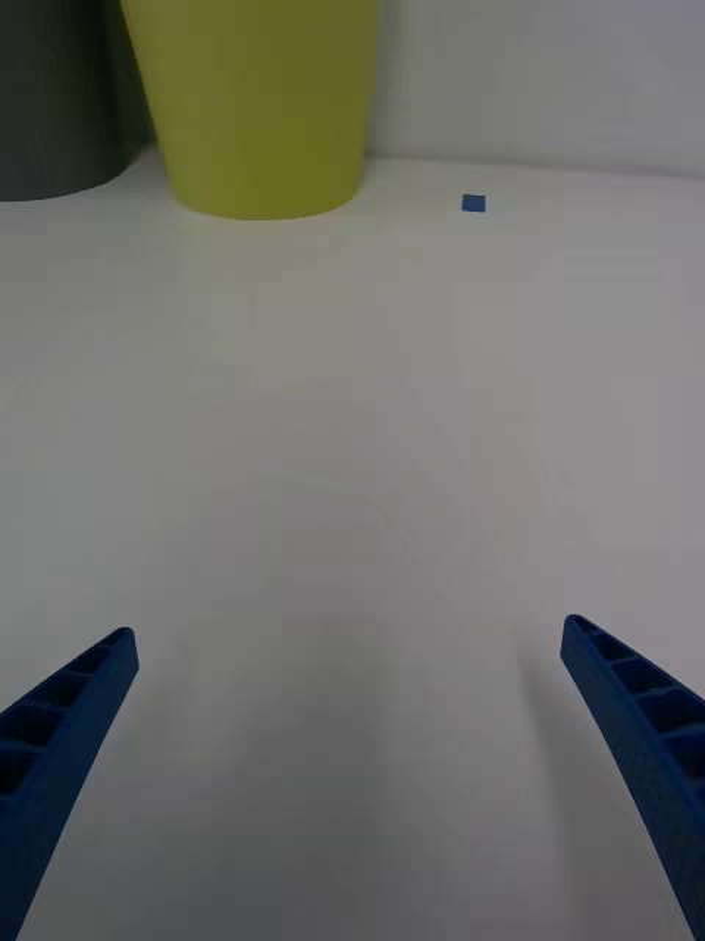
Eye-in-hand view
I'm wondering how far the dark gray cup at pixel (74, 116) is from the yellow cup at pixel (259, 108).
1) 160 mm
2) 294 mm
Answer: 1) 160 mm
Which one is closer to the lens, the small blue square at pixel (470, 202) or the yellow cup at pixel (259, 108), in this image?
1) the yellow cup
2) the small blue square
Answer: 1) the yellow cup
